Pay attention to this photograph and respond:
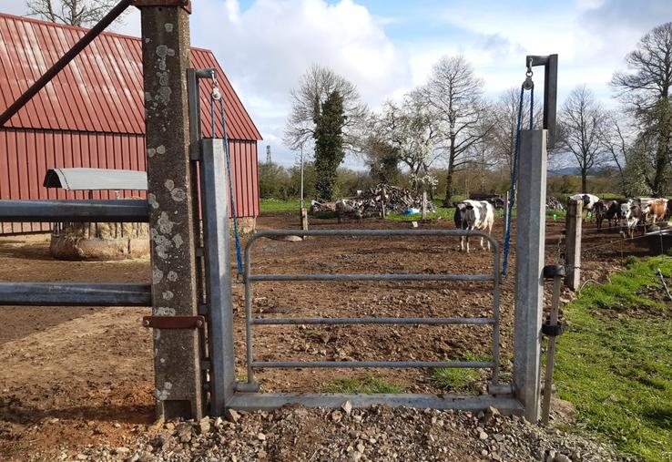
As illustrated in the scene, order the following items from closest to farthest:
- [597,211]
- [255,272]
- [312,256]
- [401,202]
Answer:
[255,272] < [312,256] < [597,211] < [401,202]

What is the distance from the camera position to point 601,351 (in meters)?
5.13

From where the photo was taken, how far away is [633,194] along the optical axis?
3291 cm

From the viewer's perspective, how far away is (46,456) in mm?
2633

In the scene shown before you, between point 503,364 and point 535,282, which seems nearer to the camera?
point 535,282

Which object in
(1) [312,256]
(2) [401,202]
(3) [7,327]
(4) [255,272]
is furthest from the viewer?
(2) [401,202]

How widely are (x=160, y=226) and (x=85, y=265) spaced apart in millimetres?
8635

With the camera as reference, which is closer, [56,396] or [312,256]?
[56,396]

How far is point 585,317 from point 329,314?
3.51 meters

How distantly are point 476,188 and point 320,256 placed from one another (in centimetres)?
3052

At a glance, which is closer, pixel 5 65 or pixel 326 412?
pixel 326 412

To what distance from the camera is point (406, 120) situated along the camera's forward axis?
32250 mm

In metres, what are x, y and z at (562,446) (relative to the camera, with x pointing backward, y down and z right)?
(-2.80, 1.25, 1.32)

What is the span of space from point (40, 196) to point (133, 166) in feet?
9.18

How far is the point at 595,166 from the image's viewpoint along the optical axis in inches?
1641

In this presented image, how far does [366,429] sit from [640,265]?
9.40m

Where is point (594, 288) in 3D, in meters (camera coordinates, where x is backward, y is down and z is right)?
(-8.23, 0.98, 4.41)

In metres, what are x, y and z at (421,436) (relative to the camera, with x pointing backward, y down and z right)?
(-2.79, 1.19, 0.49)

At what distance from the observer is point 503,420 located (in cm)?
295

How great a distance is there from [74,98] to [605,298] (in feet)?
50.0

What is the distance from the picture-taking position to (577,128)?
144 feet

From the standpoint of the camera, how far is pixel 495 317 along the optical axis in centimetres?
318

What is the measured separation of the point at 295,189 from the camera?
4362 centimetres
